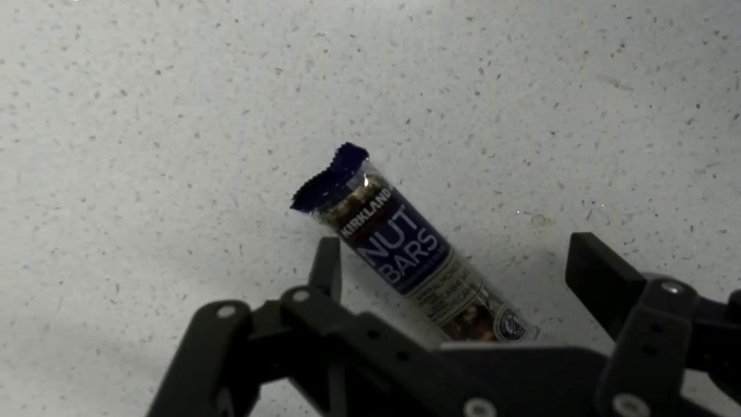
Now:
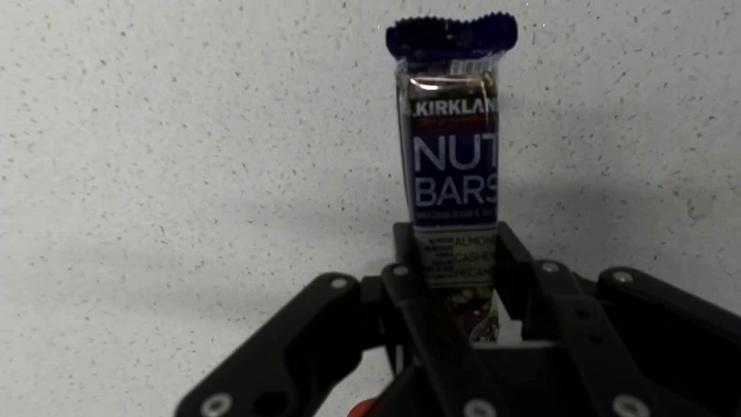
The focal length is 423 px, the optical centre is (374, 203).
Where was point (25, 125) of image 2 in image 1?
[1, 127]
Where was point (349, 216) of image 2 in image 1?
hidden
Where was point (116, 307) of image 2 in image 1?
[23, 359]
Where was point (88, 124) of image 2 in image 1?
[79, 149]
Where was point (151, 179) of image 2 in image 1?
[128, 229]
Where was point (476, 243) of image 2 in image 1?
moved
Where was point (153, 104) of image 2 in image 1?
[163, 152]
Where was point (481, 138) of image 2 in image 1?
moved
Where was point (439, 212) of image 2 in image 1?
moved
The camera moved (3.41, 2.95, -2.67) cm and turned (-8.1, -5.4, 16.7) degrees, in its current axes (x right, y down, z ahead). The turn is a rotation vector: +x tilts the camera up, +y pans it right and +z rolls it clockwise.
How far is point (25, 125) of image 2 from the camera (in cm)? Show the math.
Match in image 1: (1, 127)
Lens distortion: small
Corrected for the turn = (1, 127) rotated by (8.1, 5.4, -16.7) degrees = (47, 173)
Shift in y = 173 - 125 = 48 px
Pixels from centre = 173 - 203 = -30 px
Depth = (focal length * move down - pixels from centre * move ahead) / shift = (423 * 2.95 - (-30) * (-2.67)) / 48 = (1247.85 - 80.1) / 48 = 1167.75 / 48 = 24.3 cm
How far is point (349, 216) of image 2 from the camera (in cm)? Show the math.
Match in image 1: hidden, so can't triangulate
Depth: about 25.9 cm
